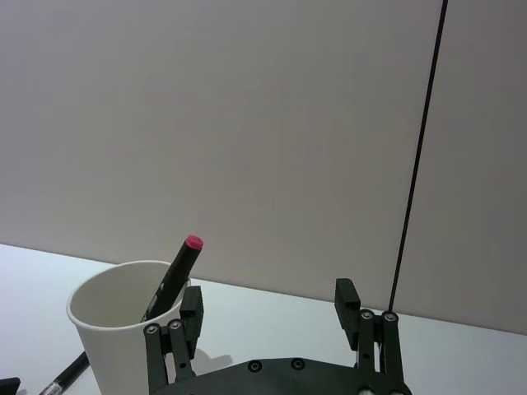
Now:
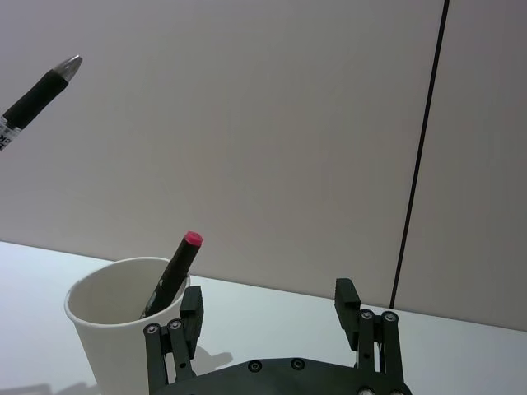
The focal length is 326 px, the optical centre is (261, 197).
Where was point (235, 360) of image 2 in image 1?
[234, 362]
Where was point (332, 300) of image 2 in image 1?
[331, 302]
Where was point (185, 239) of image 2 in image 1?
[186, 243]
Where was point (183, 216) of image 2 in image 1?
[183, 218]
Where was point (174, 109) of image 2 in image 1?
[173, 112]
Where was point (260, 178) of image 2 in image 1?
[259, 181]
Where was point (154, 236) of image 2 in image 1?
[154, 239]
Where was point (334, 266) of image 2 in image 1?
[333, 268]
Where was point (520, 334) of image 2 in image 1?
[517, 334]
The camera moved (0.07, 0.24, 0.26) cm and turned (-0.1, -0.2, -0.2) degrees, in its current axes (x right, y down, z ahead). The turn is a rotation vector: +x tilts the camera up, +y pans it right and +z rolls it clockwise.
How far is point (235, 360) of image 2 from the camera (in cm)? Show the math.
Match in image 1: (234, 362)
Lens distortion: small
Without the rotation = (234, 362) rotated by (0.1, 0.2, 0.2) degrees = (235, 361)
Parallax in y = 361 - 360 = 1 px, too small to triangulate
Estimated depth ≈ 33.1 cm
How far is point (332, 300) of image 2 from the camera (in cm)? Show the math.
Match in image 1: (331, 302)
Lens distortion: small
Without the rotation = (331, 302) rotated by (0.1, 0.2, 0.2) degrees = (332, 302)
Parallax in y = 302 - 300 = 2 px, too small to triangulate
Estimated depth ≈ 40.7 cm
